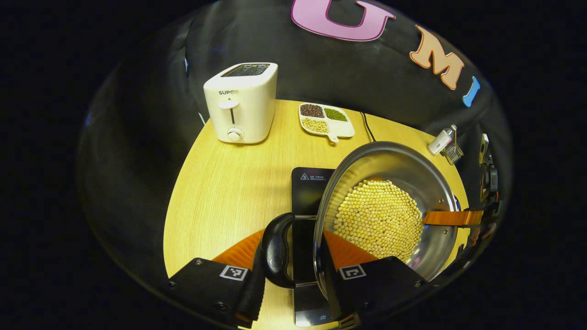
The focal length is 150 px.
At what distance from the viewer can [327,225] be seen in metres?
0.16

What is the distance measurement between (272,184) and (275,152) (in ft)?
0.27

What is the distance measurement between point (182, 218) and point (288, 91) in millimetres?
483

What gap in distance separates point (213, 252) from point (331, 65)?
0.57 metres

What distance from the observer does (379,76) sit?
12.77 inches

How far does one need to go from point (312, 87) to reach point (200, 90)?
1.256ft

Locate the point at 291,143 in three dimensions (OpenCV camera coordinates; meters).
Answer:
(-0.005, -0.064, 0.324)

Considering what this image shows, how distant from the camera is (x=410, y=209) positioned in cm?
18.5

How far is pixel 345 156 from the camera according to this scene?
1.069 feet

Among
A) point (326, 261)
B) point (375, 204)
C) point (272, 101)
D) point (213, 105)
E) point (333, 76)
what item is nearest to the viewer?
point (326, 261)

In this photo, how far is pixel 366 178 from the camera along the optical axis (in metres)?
0.20

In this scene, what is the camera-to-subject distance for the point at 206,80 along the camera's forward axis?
1.091 ft

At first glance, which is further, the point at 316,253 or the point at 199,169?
the point at 199,169

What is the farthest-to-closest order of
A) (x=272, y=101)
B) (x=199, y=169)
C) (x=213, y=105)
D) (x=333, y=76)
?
(x=333, y=76)
(x=272, y=101)
(x=199, y=169)
(x=213, y=105)

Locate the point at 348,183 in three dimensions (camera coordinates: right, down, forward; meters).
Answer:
(0.072, 0.023, 0.185)

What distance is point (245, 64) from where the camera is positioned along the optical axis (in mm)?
281

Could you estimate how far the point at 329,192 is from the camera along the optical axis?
0.13 metres

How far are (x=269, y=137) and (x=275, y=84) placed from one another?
14.5cm

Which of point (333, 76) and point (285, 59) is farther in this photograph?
point (333, 76)

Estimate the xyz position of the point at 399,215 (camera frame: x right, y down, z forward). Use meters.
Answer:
(0.169, 0.085, 0.179)

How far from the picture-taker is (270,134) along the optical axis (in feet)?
1.09

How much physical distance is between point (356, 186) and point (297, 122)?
0.26 metres

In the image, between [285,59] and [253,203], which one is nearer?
[253,203]
